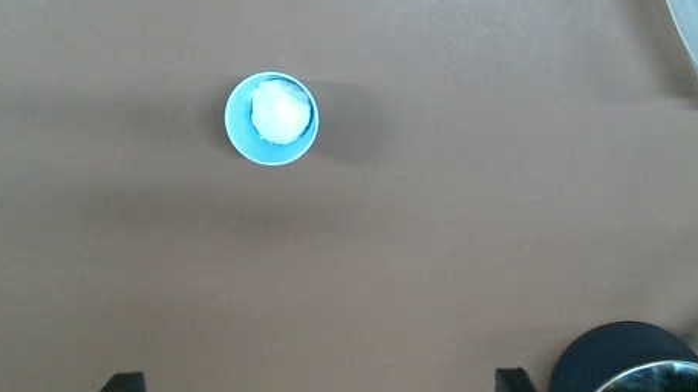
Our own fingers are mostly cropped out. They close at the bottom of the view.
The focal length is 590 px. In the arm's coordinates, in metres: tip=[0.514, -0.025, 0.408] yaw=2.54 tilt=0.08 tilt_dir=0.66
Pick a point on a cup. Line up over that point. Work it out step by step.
Cup: pixel (247, 140)
Where the gripper would land: (357, 139)
Offset right in the image ≈ -0.100 m
Offset up in the image ≈ 0.006 m
Image right, in the arm's axes = (cos(yaw), sin(yaw)) = (cos(2.54), sin(2.54)) = (-0.824, 0.566)
Image up, in the arm's axes = (-sin(yaw), cos(yaw)) = (-0.566, -0.824)
Move = offset right · image right + offset up · image up = -0.100 · (-0.824, 0.566) + 0.006 · (-0.566, -0.824) = (0.079, -0.062) m
Goal = tip + move = (0.514, -0.025) + (0.079, -0.062) = (0.593, -0.087) m
Distance to move = √(0.079² + (-0.062)²) = 0.100 m
Lined up before the move (within 0.02 m)? 0.100 ≥ 0.02, so no
